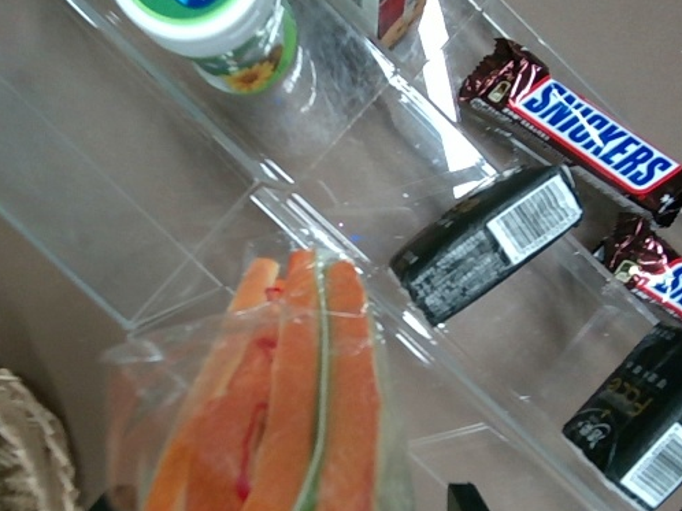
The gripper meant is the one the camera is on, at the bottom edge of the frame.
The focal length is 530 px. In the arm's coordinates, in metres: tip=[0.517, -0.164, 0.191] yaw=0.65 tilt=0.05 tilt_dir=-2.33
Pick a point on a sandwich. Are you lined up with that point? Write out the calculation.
Sandwich: pixel (278, 439)
Going straight down, the gripper lands at: (297, 488)
Offset right in the picture ~ 0.001 m
Offset up in the picture ~ 0.029 m
Picture right, in the arm's axes = (cos(yaw), sin(yaw)) = (cos(0.65), sin(0.65)) = (0.796, 0.605)
Picture up, in the arm's axes = (-sin(yaw), cos(yaw)) = (-0.605, 0.796)
Move = offset right * picture right + offset up * picture up = 0.001 * (0.796, 0.605) + 0.029 * (-0.605, 0.796) = (-0.017, 0.024) m
Target = tip + move = (0.517, -0.164) + (-0.017, 0.024) = (0.500, -0.140) m
Distance to move = sqrt((-0.017)**2 + 0.024**2) = 0.029 m
Lined up (within 0.02 m)? 0.029 >= 0.02, so no
